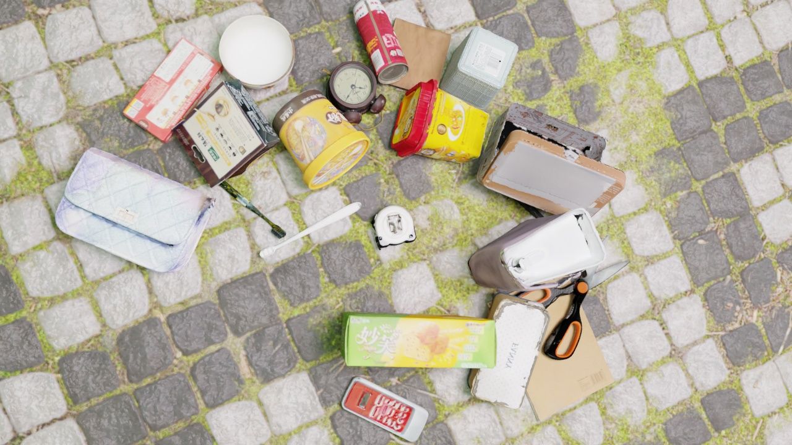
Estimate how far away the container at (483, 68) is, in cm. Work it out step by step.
Opposite edges: (494, 33), (462, 100)
Real span ≈ 12.0 cm
Span in the image = sqrt((494 - 462)^2 + (100 - 33)^2) = 74 px
Focal length ≈ 570 px
Depth = focal length * real span / span in the image = 570 * 12.0 / 74 = 92.4 cm
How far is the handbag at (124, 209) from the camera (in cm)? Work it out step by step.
Opposite edges: (66, 183), (199, 239)
Real span ≈ 21.3 cm
Span in the image = sqrt((199 - 66)^2 + (239 - 183)^2) = 144 px
Depth = focal length * real span / span in the image = 570 * 21.3 / 144 = 84.3 cm
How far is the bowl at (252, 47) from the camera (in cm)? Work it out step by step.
Opposite edges: (218, 51), (294, 51)
Real span ≈ 12.0 cm
Span in the image = 294 - 218 = 76 px
Depth = focal length * real span / span in the image = 570 * 12.0 / 76 = 90.0 cm
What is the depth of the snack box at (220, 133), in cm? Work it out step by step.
Opposite edges: (200, 101), (247, 167)
Real span ≈ 12.2 cm
Span in the image = sqrt((247 - 200)^2 + (167 - 101)^2) = 81 px
Depth = focal length * real span / span in the image = 570 * 12.2 / 81 = 85.9 cm
